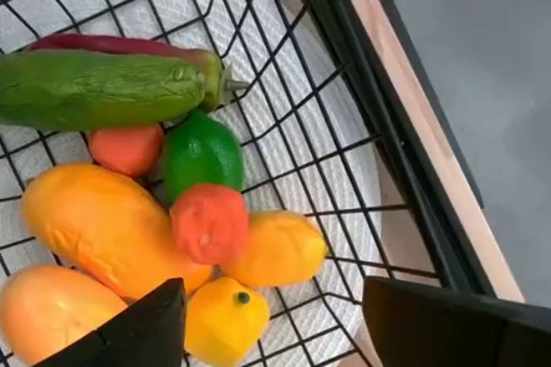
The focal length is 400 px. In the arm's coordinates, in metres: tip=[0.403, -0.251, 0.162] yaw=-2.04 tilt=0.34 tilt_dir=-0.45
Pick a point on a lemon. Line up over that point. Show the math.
Lemon: pixel (225, 320)
Where the gripper would land: (259, 254)
Gap right in the image ≈ -0.019 m
Gap up in the image ≈ -0.034 m
Image right, in the arm's axes = (cos(yaw), sin(yaw)) = (cos(-2.04), sin(-2.04)) = (-0.452, -0.892)
Image up, in the arm's axes = (-sin(yaw), cos(yaw)) = (0.892, -0.452)
Move = gap right × image right + gap up × image up = -0.019 × (-0.452, -0.892) + (-0.034) × (0.892, -0.452) = (-0.022, 0.032) m
Target = tip + move = (0.403, -0.251) + (-0.022, 0.032) = (0.381, -0.219) m
Distance to move = √((-0.022)² + 0.032²) = 0.039 m
Already lined up (within 0.02 m)? 0.039 ≥ 0.02, so no
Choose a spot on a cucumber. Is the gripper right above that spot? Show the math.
Cucumber: pixel (76, 86)
Where the gripper would land: (259, 254)
Gap right in the image ≈ -0.095 m
Gap up in the image ≈ 0.088 m
Image right, in the arm's axes = (cos(yaw), sin(yaw)) = (cos(-2.04), sin(-2.04)) = (-0.452, -0.892)
Image up, in the arm's axes = (-sin(yaw), cos(yaw)) = (0.892, -0.452)
Move = gap right × image right + gap up × image up = -0.095 × (-0.452, -0.892) + 0.088 × (0.892, -0.452) = (0.121, 0.045) m
Target = tip + move = (0.403, -0.251) + (0.121, 0.045) = (0.524, -0.206) m
Distance to move = √(0.121² + 0.045²) = 0.129 m
Lined up (within 0.02 m)? 0.129 ≥ 0.02, so no
